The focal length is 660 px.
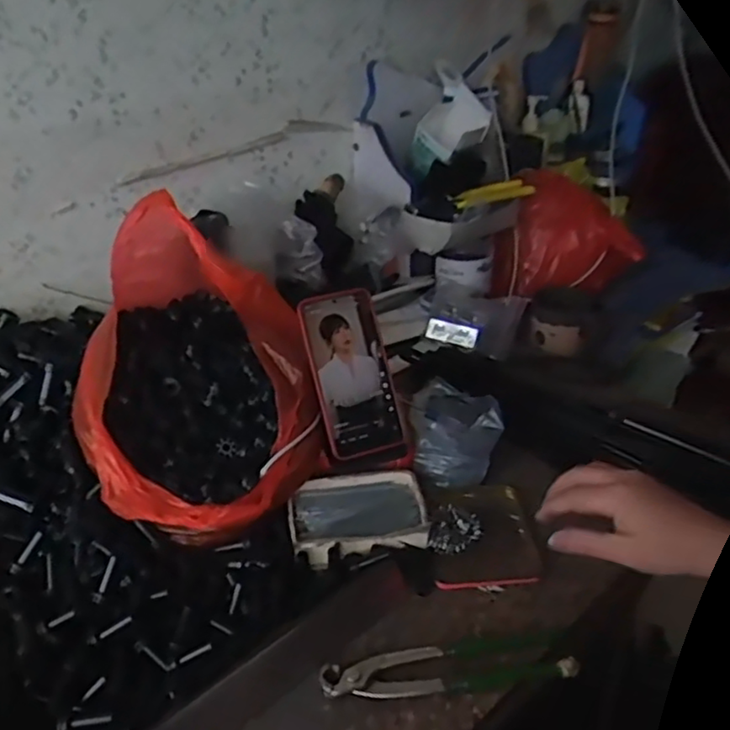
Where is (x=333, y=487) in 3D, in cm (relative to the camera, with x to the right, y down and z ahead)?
(-3.2, 12.4, 67.0)

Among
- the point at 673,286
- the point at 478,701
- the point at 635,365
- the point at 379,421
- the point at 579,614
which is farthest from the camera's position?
the point at 673,286

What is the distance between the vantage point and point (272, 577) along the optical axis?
580mm

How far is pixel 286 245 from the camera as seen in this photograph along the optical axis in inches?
34.92

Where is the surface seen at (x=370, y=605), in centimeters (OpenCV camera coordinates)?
(0.5, 20.8, 57.3)

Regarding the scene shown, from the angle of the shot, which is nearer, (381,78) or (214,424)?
(214,424)

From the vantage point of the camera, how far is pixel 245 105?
2.967 feet

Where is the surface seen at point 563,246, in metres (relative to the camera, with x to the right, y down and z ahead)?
(0.316, -0.188, 1.054)

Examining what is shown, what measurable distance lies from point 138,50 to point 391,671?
722 millimetres

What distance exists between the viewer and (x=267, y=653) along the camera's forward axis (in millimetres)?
532

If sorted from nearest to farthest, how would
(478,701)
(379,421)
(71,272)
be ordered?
(478,701) → (379,421) → (71,272)

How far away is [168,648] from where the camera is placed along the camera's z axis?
53.3cm

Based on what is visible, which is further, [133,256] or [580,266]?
[580,266]

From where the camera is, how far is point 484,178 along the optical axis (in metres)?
1.126

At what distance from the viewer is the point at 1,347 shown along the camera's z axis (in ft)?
2.365

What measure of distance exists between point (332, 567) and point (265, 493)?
0.300ft

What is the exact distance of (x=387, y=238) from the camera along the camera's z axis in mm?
983

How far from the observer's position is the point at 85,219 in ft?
2.674

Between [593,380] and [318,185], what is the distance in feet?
1.656

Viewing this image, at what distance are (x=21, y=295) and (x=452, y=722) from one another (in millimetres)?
671

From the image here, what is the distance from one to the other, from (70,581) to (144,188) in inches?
19.68

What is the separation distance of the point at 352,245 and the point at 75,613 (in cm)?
59.7

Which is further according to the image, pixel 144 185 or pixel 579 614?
pixel 144 185
